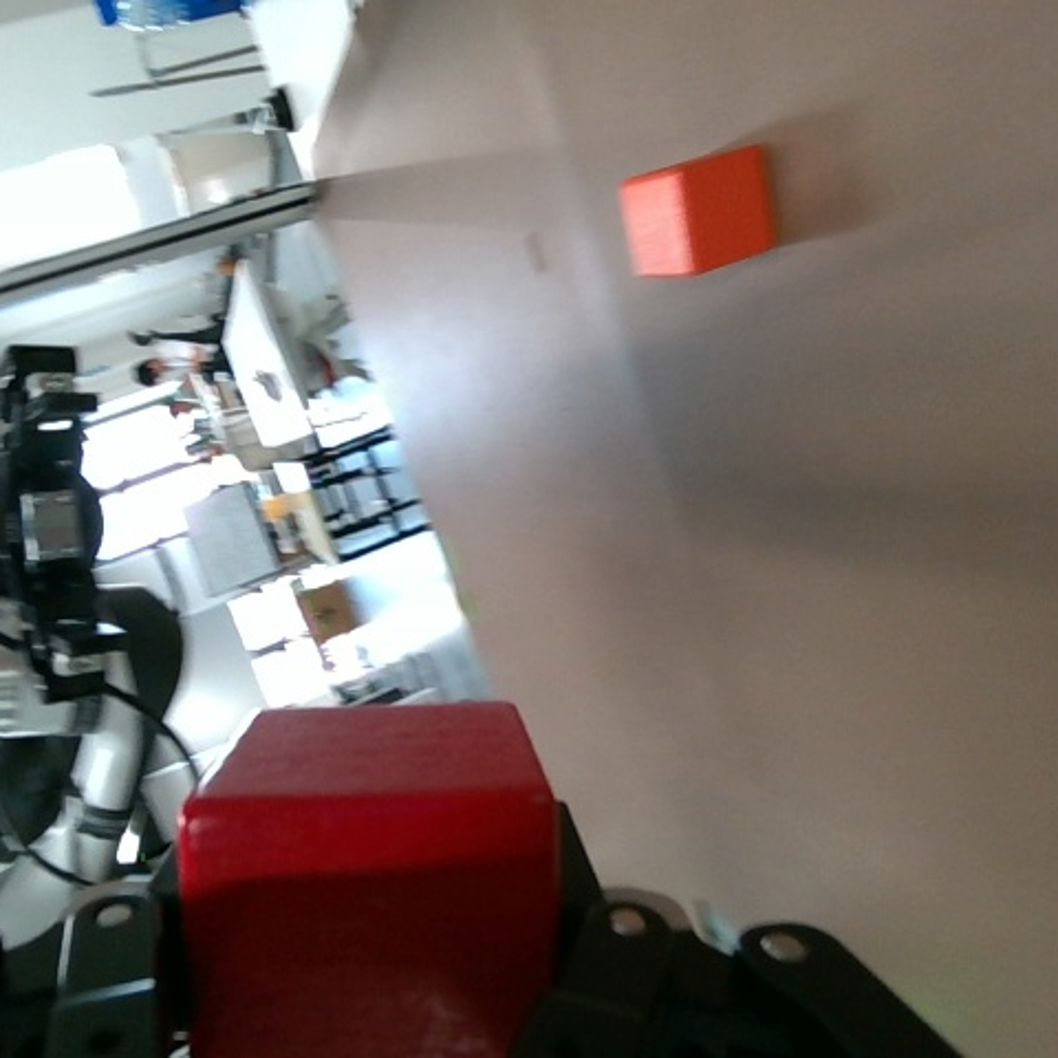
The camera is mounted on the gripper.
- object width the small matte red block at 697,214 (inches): 1.8
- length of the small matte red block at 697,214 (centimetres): 6.7
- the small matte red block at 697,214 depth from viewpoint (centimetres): 38.4
